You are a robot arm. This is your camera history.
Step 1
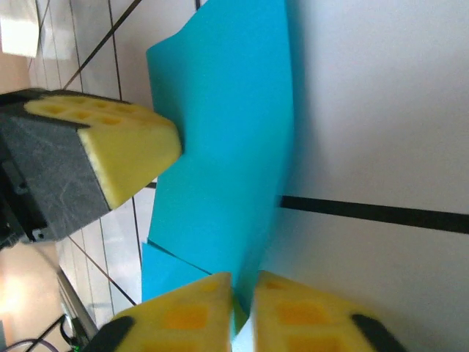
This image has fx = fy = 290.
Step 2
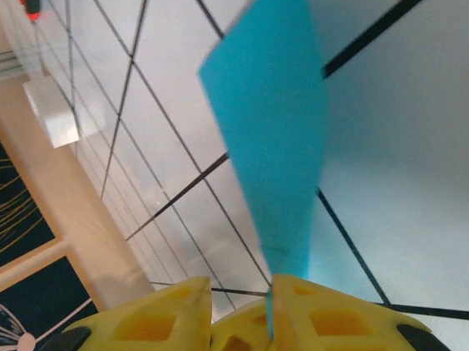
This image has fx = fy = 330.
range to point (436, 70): 8.9 centimetres.
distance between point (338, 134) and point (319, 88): 1.9 centimetres.
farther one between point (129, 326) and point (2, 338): Point (2, 338).
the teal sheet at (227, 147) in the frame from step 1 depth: 10.5 centimetres.
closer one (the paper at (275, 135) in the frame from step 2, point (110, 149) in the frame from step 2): The paper at (275, 135) in the frame from step 2.
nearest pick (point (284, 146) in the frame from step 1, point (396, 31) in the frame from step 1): Point (396, 31) in the frame from step 1.
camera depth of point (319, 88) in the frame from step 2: 12.1 centimetres.
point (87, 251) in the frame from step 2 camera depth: 70.7 centimetres.
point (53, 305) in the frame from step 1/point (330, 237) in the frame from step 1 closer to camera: Point (330, 237) in the frame from step 1.
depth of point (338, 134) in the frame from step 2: 12.5 centimetres.
